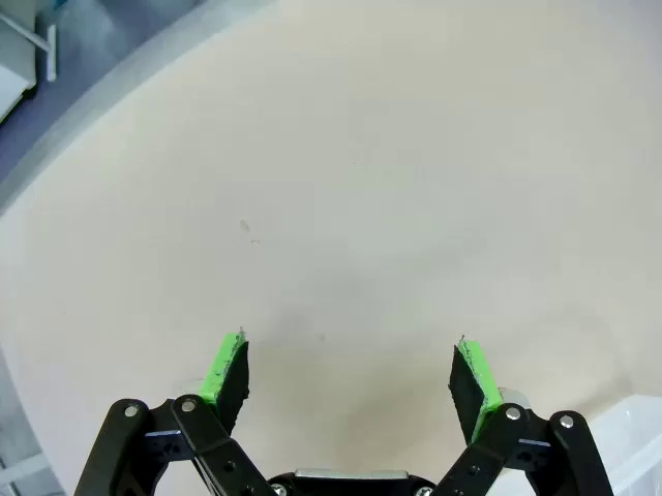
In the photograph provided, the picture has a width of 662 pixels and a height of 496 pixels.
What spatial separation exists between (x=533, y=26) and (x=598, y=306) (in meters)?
0.227

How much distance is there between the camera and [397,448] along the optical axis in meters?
0.225

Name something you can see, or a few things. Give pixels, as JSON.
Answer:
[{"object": "tub", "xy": [643, 447]}]

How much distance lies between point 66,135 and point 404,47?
5.089 ft

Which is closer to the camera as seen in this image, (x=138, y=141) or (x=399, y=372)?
(x=399, y=372)

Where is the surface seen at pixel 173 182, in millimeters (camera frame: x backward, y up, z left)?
(-267, 54, 121)

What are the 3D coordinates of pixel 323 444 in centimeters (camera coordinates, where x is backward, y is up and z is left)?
(-23.2, -13.0, 0.5)

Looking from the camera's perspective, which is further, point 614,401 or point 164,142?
point 164,142

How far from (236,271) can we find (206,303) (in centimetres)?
3.2

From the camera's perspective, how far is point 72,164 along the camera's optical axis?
287 mm

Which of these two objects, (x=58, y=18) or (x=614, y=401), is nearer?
(x=614, y=401)

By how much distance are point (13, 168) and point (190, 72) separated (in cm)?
173.5

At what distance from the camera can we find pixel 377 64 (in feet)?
0.829

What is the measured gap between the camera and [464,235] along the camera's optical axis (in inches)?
9.16

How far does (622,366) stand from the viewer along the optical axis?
206 millimetres

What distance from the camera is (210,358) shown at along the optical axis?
9.82 inches

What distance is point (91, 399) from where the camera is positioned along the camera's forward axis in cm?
26.2

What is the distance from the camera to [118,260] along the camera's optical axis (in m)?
0.268
